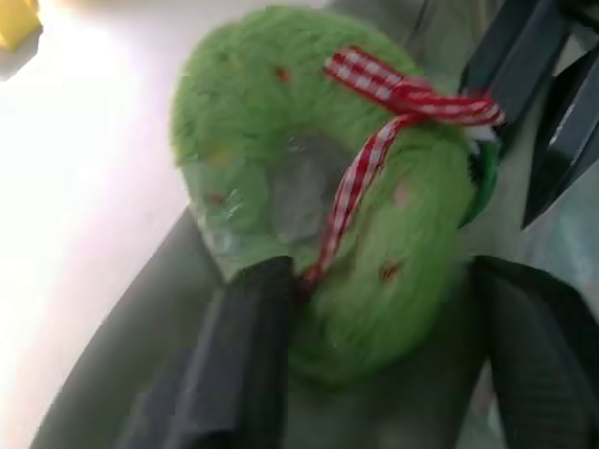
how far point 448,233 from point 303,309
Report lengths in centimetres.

2.7

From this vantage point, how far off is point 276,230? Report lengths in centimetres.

11.1

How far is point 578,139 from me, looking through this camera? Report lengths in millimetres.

109

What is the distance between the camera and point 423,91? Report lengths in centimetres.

9.7

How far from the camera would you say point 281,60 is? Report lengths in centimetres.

10.4

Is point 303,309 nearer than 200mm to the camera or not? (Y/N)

Y

